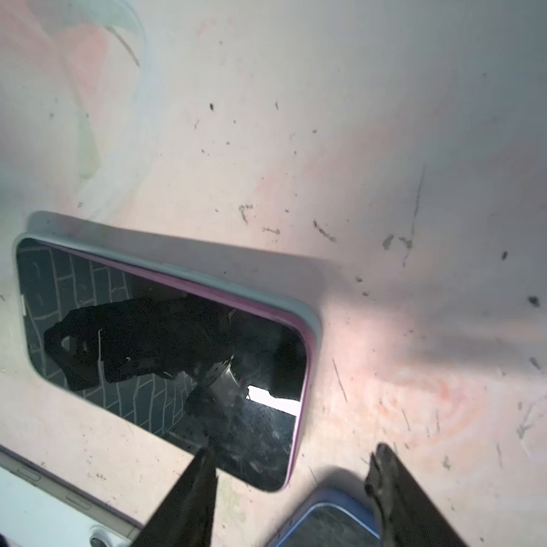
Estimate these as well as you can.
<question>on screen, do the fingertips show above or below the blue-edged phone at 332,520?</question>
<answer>In the picture, the fingertips are above the blue-edged phone at 332,520.</answer>
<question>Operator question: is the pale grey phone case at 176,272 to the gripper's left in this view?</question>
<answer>Yes.</answer>
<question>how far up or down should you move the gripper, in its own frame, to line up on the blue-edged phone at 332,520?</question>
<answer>Move 55 mm down.</answer>
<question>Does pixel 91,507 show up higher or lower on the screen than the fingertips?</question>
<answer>In the image, pixel 91,507 appears lower than the fingertips.</answer>
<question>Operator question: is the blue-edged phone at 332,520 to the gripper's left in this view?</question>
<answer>No.</answer>
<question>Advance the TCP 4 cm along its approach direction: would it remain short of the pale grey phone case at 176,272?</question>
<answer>Yes.</answer>
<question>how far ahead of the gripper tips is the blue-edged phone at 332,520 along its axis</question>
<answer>About 14 mm along the axis.</answer>
